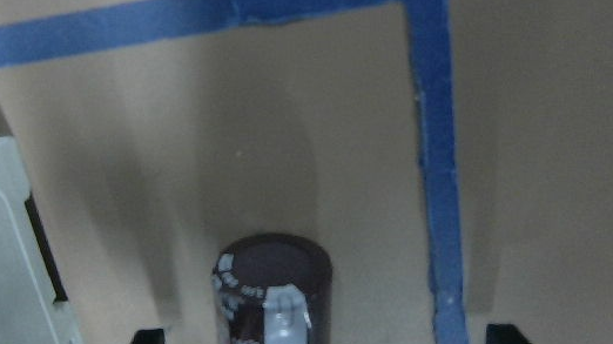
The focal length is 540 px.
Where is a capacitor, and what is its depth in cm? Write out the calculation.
Location: (271, 278)
Endpoints: (219, 329), (329, 329)
Size in the image = 329 - 219 = 110 px
True size ~ 2.7 cm
Depth = focal length * true size / size in the image = 540 * 2.7 / 110 = 13.3 cm
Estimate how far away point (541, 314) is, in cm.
15.7
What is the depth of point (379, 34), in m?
0.128
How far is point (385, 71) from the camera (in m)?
0.131
